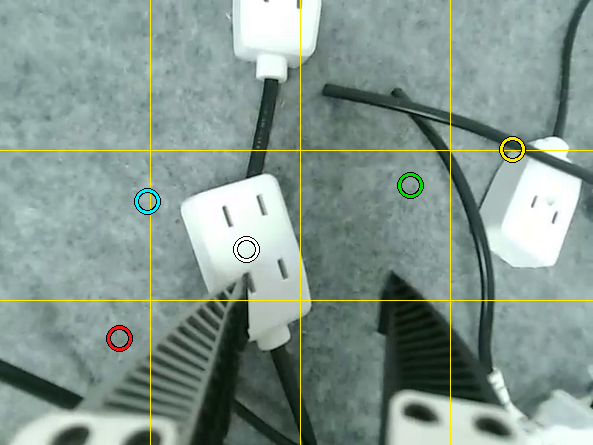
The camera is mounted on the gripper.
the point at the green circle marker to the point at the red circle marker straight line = 13 centimetres
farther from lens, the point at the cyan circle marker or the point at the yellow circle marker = the point at the yellow circle marker
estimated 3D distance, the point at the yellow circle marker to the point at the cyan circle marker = 16 centimetres
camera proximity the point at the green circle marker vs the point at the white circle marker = the point at the white circle marker
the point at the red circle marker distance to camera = 15 centimetres
